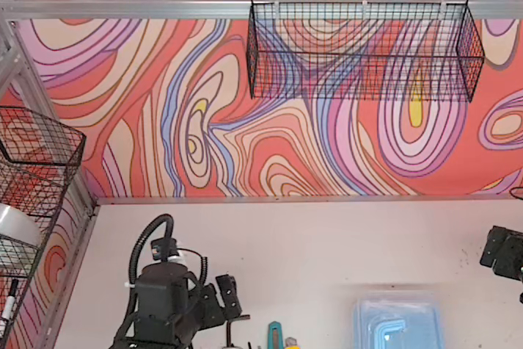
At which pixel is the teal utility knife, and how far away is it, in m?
(276, 343), 0.984 m
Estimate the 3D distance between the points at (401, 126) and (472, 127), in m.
0.153
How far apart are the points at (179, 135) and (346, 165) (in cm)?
37.2
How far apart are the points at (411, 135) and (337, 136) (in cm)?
16.2
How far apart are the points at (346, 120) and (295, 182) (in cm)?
19.7
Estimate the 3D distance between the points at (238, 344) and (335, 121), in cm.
50.2
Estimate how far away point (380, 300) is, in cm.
95.3
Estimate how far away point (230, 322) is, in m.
1.023
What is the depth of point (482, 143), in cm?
118.1
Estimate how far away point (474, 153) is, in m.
1.195
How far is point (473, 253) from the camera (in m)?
1.146
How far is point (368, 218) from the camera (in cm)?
127.2
